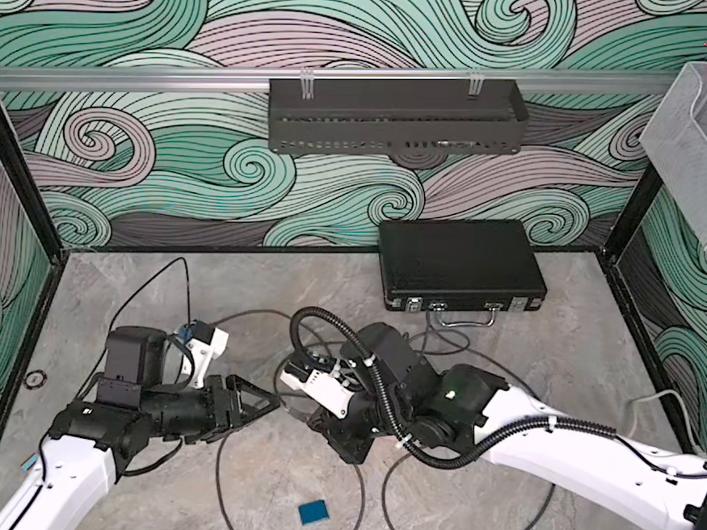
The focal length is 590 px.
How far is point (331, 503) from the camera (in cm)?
89.6
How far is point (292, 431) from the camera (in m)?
0.97
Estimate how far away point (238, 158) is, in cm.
112.4
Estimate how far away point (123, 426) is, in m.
0.58
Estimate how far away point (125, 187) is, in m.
1.15
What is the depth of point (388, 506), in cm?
89.0
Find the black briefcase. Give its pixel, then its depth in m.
(410, 252), 1.225 m
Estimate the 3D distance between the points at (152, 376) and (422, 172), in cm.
71.4
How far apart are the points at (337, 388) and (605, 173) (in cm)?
79.7
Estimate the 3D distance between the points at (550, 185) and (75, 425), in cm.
98.9
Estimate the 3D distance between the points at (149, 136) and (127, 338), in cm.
56.9
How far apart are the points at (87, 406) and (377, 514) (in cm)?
48.5
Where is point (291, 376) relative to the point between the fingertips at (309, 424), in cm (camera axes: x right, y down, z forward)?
-2.1, -7.6, -8.7
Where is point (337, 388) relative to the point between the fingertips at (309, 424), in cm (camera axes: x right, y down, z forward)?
3.3, -6.4, -9.7
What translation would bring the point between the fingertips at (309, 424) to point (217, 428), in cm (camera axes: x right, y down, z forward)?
-10.5, -1.9, -11.1
